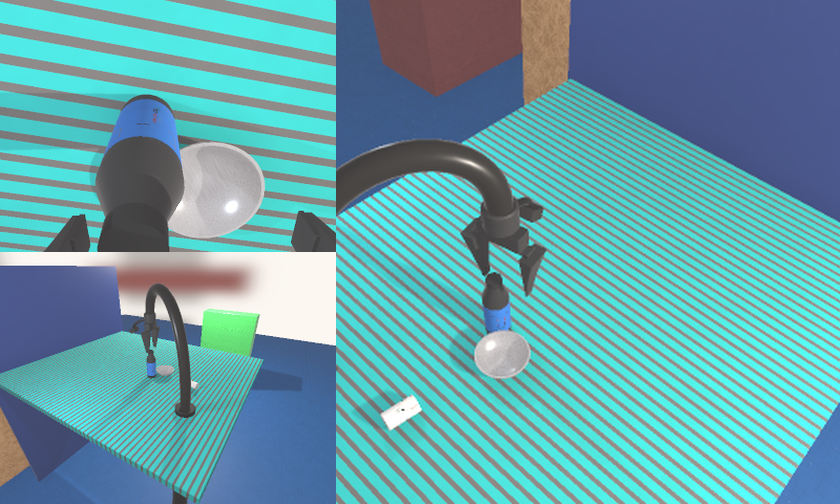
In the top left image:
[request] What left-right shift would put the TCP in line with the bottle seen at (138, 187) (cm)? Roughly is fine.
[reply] 2 centimeters left.
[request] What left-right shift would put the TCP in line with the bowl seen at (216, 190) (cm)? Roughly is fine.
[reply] 4 centimeters right.
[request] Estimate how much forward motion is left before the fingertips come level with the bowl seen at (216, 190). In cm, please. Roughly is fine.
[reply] Approx. 15 centimeters.
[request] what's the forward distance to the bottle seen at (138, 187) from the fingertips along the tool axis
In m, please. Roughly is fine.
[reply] Approx. 0.02 meters.
